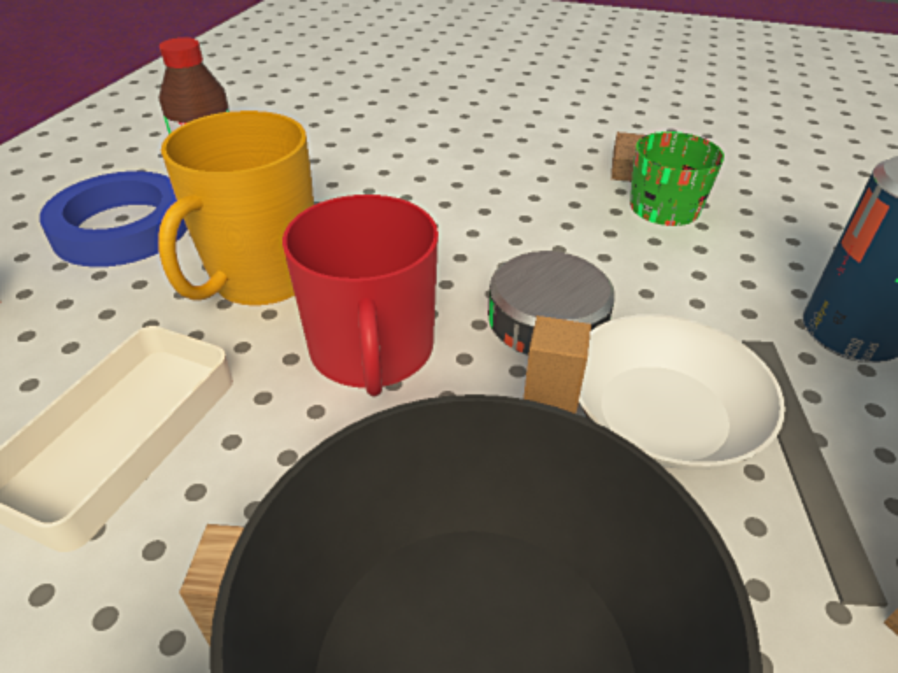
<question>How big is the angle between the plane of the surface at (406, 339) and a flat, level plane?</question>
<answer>88 degrees</answer>
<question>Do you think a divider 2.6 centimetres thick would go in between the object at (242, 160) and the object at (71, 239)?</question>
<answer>yes</answer>
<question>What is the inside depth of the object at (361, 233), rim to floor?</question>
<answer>8.1 centimetres</answer>
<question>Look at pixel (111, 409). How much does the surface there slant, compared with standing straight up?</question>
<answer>90 degrees</answer>
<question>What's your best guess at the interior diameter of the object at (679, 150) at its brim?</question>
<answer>6.9 centimetres</answer>
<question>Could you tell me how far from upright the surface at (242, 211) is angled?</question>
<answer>2 degrees</answer>
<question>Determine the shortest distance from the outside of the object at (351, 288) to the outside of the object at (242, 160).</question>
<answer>2.6 centimetres</answer>
